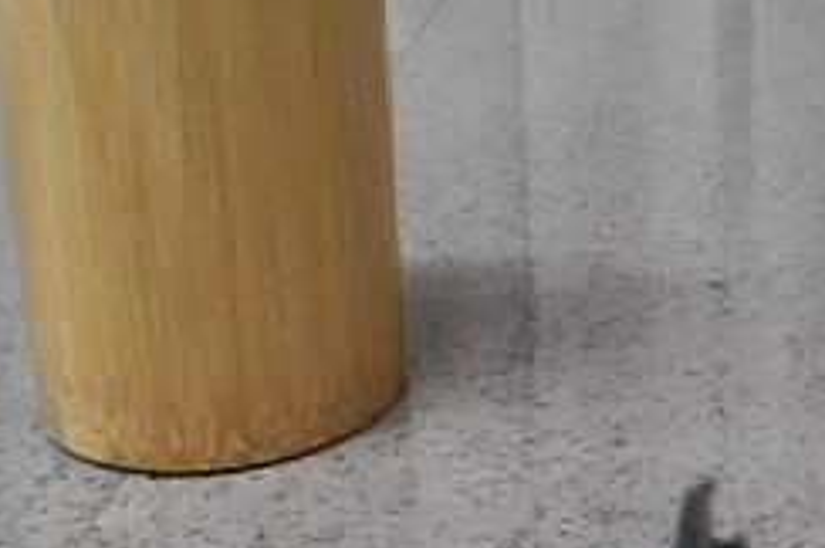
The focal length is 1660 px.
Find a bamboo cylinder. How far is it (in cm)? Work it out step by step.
Position in the image: (191, 123)
Edges: (0, 141), (392, 117)
Size in pixels = √((392 - 0)² + (141 - 117)²) = 393 px
Real size ≈ 7.8 cm
Depth = focal length · real size / size in pixels = 1660 · 7.8 / 393 = 32.9 cm
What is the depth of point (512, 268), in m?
0.452
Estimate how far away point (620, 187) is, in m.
0.512
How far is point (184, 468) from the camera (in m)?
0.347
